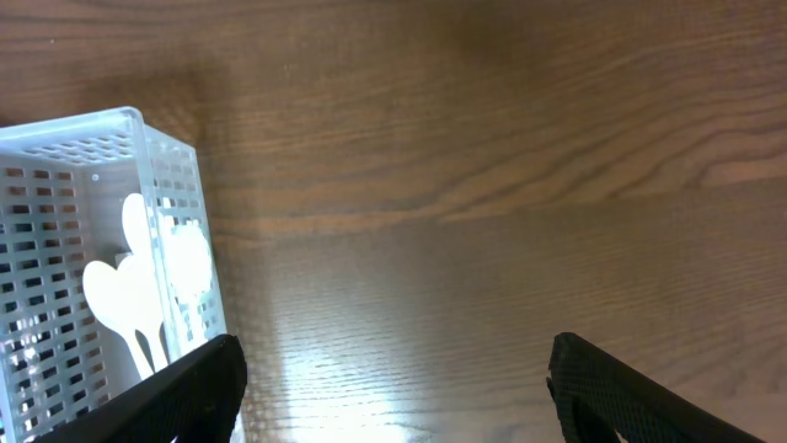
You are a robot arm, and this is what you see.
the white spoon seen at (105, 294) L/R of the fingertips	left
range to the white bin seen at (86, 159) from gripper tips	343 mm
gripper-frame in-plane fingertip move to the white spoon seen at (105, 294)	left by 236 mm / down by 120 mm
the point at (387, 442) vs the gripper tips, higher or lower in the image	lower
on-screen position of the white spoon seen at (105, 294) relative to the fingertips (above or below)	above
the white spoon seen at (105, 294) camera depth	325 mm
